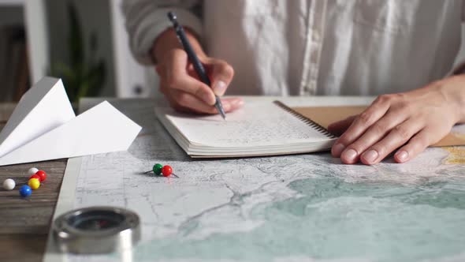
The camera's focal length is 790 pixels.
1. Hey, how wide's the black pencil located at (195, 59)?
0.3 inches
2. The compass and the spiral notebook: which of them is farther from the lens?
the spiral notebook
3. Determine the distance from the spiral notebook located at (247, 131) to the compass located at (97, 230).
8.8 inches
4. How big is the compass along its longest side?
2.2 inches
